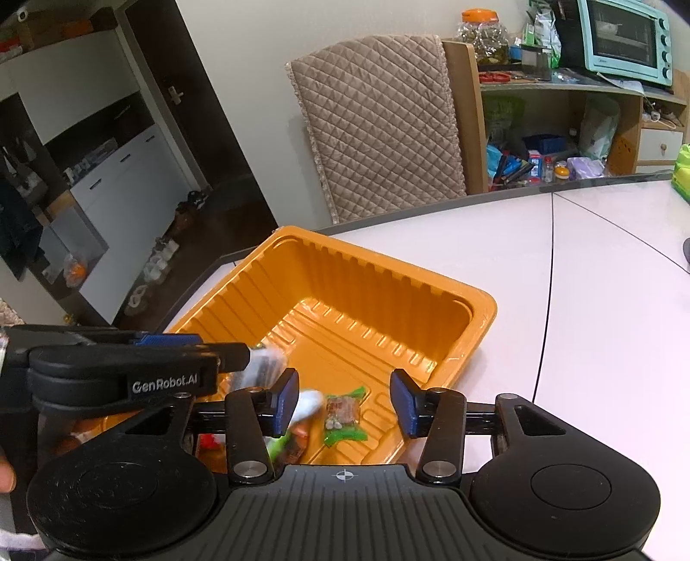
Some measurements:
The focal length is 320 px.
Point [219, 420] and the orange tray at pixel [482, 317] are 15.3 cm apart.
Seen from the camera, the orange tray at pixel [482, 317] lies at a depth of 17.9 cm.
Point [545, 149] lies at roughly 83.0 cm from the camera.
Point [219, 420] appears at a camera distance of 8.4 cm.
The distance between the lens and point [255, 224] is 201.4 cm.
Seen from the camera, of point [223, 177] and point [539, 55] the further one is point [223, 177].
The range from the camera to point [213, 146] is 245.8 cm.
The range from the camera to point [372, 111] is 78.4 cm.
